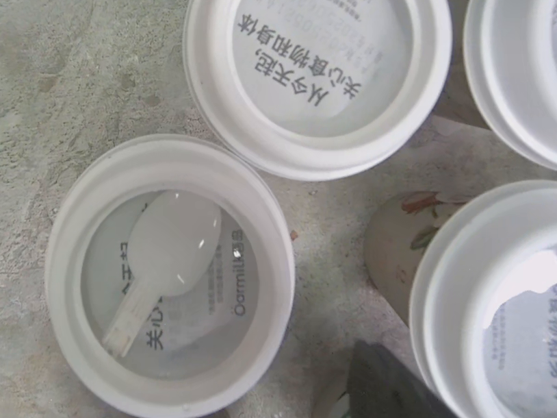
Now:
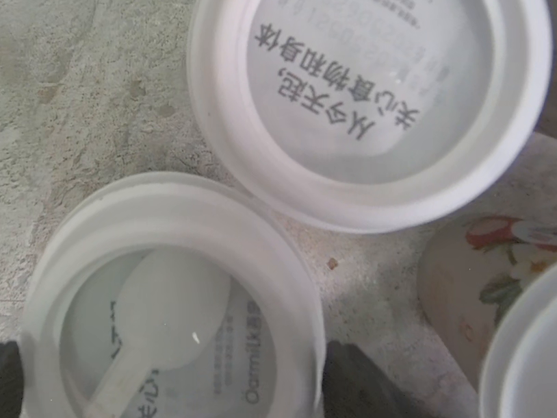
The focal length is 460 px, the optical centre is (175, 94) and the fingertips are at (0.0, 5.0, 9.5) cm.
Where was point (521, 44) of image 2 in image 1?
[431, 34]
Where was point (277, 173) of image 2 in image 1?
[256, 128]
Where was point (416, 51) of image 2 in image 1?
[358, 38]
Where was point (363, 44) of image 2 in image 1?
[320, 31]
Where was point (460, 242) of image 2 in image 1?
[396, 210]
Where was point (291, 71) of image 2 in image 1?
[265, 52]
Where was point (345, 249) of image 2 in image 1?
[304, 222]
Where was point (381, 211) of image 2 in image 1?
[333, 158]
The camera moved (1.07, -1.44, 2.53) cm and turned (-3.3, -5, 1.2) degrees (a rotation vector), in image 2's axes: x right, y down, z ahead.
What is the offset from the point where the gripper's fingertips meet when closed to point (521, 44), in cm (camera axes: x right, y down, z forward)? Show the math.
Same point in image 1: (431, 34)
Lens distortion: small
Without the rotation = (431, 34) rotated by (3.3, 5, -1.2) degrees = (488, -3)
Parallax in y = -3 - 44 = -47 px
Pixels from centre = -3 - 94 = -97 px
Depth = (focal length * move down - pixels from centre * move ahead) / parallax = (460 * (-1.44) - (-97) * 2.53) / (-47) = (-662.4 - (-245.41)) / (-47) = -416.99 / (-47) = 8.9 cm
Right of the camera = (x - centre x) * depth / focal length = (521 - 175) * 8.9 / 460 = 6.7 cm
Down from the camera = (y - centre y) * depth / focal length = (44 - 94) * 8.9 / 460 = -1.0 cm
Offset = (right, down, depth) - fingertips = (6.7, -1.0, 8.9) - (0.0, 5.0, 9.5) = (6.7, -6.0, -0.6) cm
Would closing now pinch that exact spot? no
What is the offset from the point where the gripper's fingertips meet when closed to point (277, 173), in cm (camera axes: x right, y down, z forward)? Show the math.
Same point in image 1: (256, 128)
Lens distortion: small
Without the rotation = (256, 128) rotated by (3.3, 5, -1.2) degrees = (298, 100)
Parallax in y = 100 - 173 = -73 px
Pixels from centre = 100 - 94 = 6 px
Depth = (focal length * move down - pixels from centre * move ahead) / parallax = (460 * (-1.44) - 6 * 2.53) / (-73) = (-662.4 - 15.18) / (-73) = -677.58 / (-73) = 9.3 cm
Right of the camera = (x - centre x) * depth / focal length = (277 - 175) * 9.3 / 460 = 2.1 cm
Down from the camera = (y - centre y) * depth / focal length = (173 - 94) * 9.3 / 460 = 1.6 cm
Offset = (right, down, depth) - fingertips = (2.1, 1.6, 9.3) - (0.0, 5.0, 9.5) = (2.1, -3.4, -0.2) cm
Would closing now pinch that exact spot? no
